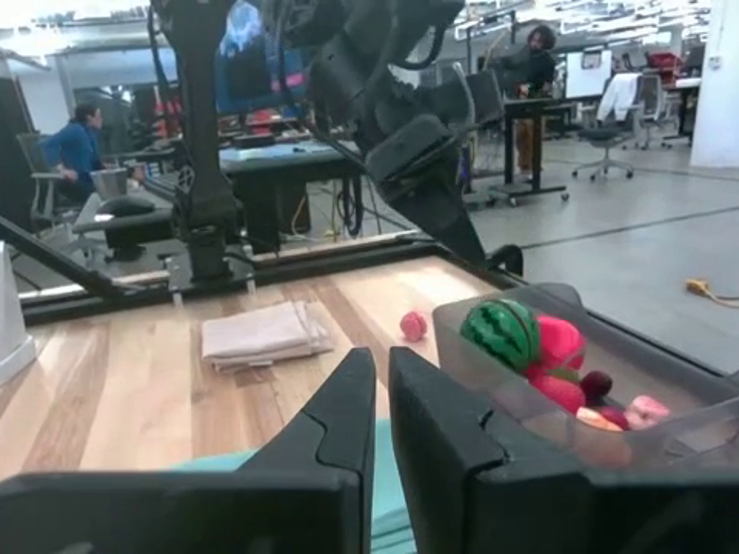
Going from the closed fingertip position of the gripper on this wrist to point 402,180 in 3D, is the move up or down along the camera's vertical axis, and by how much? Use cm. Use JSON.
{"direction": "up", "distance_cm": 8.2}

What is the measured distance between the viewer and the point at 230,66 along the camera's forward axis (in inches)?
45.96

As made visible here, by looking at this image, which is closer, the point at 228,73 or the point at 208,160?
the point at 208,160

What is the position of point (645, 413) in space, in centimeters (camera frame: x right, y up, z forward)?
(19.6, -9.7, 36.8)

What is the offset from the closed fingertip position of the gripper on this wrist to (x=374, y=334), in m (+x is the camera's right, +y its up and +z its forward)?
(0.003, -0.046, 0.460)

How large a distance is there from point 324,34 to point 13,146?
421.2cm

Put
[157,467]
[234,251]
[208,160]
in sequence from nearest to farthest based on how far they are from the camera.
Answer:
[157,467] < [208,160] < [234,251]

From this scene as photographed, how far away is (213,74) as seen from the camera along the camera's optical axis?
0.613 metres

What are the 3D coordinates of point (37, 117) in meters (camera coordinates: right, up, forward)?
(-2.677, 1.285, 3.805)

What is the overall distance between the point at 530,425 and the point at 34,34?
4.717 meters

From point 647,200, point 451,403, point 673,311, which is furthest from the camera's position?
point 647,200

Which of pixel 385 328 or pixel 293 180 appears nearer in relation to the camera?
pixel 385 328

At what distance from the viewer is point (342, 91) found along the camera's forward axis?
38.7 cm

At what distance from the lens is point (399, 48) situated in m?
0.353

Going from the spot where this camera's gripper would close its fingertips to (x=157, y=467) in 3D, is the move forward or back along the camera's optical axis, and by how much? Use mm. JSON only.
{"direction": "forward", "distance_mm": 263}

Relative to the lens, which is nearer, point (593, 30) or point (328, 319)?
point (328, 319)

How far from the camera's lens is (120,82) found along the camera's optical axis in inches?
156.28

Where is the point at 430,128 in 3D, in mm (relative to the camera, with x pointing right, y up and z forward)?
(36, 90, 307)

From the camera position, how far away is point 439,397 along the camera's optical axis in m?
0.080

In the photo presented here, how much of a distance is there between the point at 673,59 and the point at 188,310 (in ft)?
18.504

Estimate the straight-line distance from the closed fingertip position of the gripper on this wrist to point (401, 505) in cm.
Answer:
23.8

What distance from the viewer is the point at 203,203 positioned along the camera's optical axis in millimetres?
673

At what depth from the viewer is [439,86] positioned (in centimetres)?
36.9

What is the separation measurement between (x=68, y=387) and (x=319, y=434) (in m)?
0.531

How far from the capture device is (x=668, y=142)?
5617mm

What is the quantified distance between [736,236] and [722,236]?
0.075 metres

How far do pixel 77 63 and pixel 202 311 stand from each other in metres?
4.188
